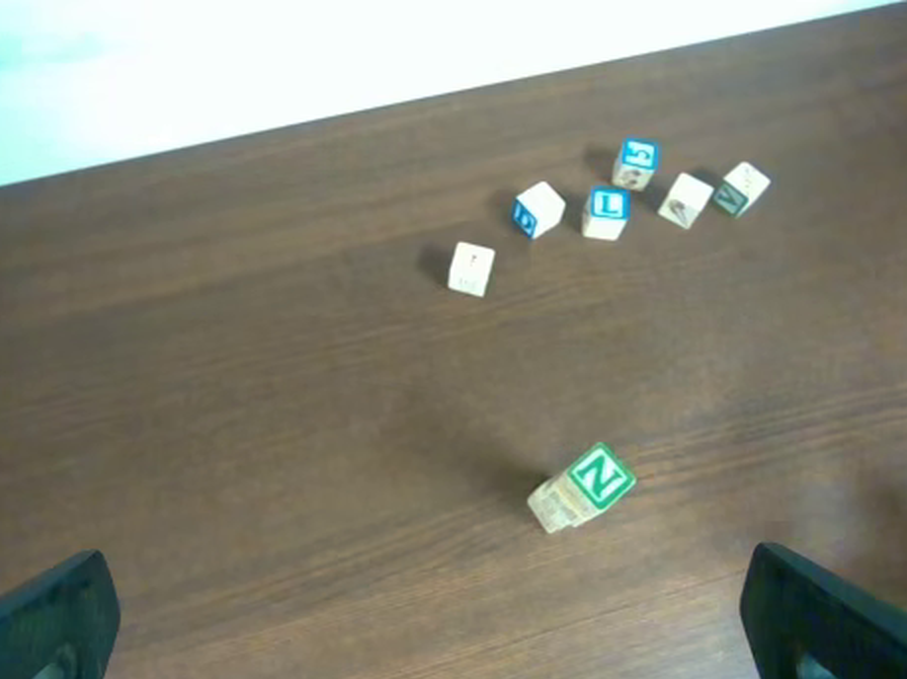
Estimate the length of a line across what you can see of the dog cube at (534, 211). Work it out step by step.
Actual size ≈ 4.1 cm
Edge pixels: (516, 224), (557, 196)
Size in pixels = √((557 − 516)² + (224 − 196)²) = 50 px
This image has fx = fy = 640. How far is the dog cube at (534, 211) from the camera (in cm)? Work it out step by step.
Distance from the camera = focal length × actual size ÷ size in pixels = 640 × 4.1 ÷ 50 = 52.5 cm
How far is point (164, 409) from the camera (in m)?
0.49
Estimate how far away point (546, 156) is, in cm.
60.2
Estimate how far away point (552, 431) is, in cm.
49.8
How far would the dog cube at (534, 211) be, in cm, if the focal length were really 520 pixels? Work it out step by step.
Distance from the camera = focal length × actual size ÷ size in pixels = 520 × 4.1 ÷ 50 = 42.6 cm
